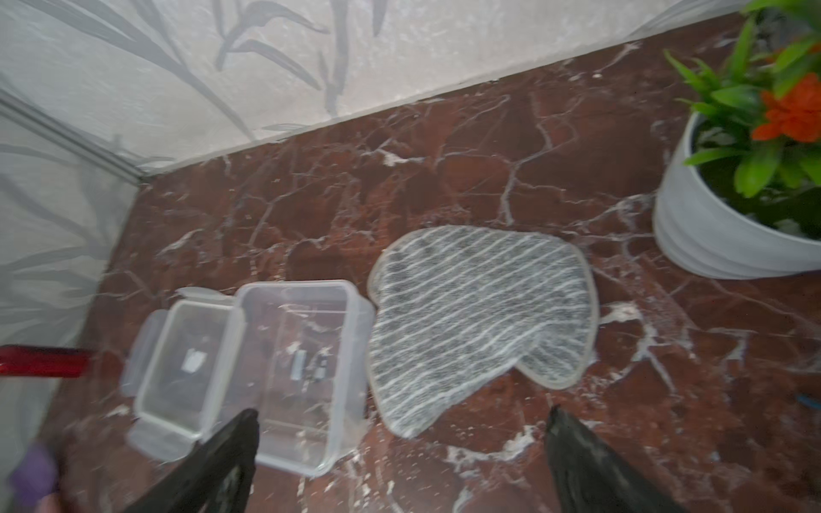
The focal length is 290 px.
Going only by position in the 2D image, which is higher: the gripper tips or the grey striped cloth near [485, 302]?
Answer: The grey striped cloth near [485, 302] is higher in the 2D image.
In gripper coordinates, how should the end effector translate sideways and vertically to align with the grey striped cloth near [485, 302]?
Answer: Move 90 mm to the right and 93 mm down.
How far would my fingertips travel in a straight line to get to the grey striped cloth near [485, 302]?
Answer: The gap is 239 mm.
